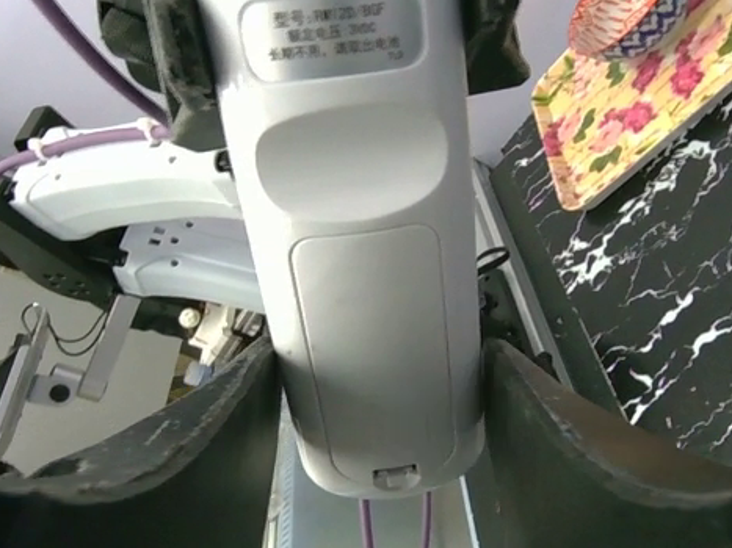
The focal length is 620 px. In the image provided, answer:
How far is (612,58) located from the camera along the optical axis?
1.676ft

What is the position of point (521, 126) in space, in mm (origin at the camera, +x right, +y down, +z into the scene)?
(185, -176, 723)

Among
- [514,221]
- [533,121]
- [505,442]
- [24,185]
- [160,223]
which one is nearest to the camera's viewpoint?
[505,442]

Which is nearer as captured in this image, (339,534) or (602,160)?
(602,160)

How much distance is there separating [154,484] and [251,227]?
59 millimetres

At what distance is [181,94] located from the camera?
0.10 m

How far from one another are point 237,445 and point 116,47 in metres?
0.23

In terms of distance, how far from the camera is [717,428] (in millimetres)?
353

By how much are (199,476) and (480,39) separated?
3.24 inches

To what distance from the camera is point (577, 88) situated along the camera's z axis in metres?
0.61

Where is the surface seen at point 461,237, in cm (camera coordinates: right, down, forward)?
(1.8, -0.7, 11.3)

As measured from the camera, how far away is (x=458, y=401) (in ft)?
0.41

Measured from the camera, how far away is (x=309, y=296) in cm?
11.4

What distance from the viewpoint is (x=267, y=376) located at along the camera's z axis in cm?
11.4

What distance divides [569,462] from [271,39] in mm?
74

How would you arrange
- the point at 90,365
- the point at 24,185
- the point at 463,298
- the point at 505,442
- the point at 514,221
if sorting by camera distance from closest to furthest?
the point at 505,442, the point at 463,298, the point at 24,185, the point at 514,221, the point at 90,365

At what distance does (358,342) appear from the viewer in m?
0.12

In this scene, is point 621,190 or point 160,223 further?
point 621,190

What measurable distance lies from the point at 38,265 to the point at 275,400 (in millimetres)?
402

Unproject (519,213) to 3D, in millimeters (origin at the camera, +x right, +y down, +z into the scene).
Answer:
(159, -63, 631)

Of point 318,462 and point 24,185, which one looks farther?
point 24,185

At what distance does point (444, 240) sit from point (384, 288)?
0.01 meters

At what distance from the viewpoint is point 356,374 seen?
0.12 m
